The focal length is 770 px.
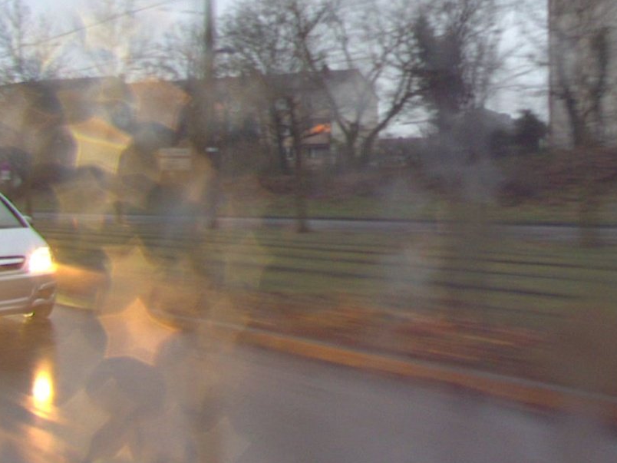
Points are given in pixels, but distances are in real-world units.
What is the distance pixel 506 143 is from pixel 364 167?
9.75m

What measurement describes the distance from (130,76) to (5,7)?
394 inches

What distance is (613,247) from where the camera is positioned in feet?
52.1

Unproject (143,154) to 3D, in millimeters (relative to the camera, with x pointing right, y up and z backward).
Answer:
(-11785, 5594, -59273)

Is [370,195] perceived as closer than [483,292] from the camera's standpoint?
No

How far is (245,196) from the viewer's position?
44763 millimetres

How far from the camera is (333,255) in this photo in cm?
1605

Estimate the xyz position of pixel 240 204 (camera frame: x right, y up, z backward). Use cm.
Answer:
(-359, 151, -4408)

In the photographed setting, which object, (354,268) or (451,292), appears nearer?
(451,292)

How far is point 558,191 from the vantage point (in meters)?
29.2

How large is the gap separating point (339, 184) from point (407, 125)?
15.4ft

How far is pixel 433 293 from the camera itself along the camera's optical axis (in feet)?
31.7

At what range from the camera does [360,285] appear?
426 inches

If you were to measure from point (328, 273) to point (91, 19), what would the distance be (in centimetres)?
2146

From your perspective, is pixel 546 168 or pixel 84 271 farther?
pixel 546 168

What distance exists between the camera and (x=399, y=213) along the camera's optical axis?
3365 centimetres

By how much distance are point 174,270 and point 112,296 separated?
3.41m

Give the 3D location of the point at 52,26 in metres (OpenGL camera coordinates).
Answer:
(-11.77, 9.41, -38.30)

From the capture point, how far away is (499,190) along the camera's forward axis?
3162 centimetres

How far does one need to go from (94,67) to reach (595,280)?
87.0ft

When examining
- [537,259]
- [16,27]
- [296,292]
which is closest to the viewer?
[296,292]

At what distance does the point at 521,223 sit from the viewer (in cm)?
2669

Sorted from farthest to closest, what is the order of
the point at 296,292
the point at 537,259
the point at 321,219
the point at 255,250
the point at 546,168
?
the point at 321,219, the point at 546,168, the point at 255,250, the point at 537,259, the point at 296,292
